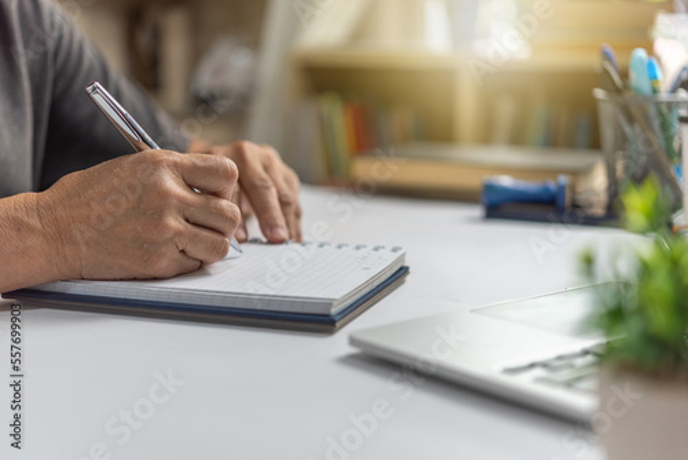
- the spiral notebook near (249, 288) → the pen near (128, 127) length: 0.13 meters
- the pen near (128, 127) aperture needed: 0.01 meters
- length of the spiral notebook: 0.23 meters
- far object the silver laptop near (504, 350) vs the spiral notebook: the spiral notebook
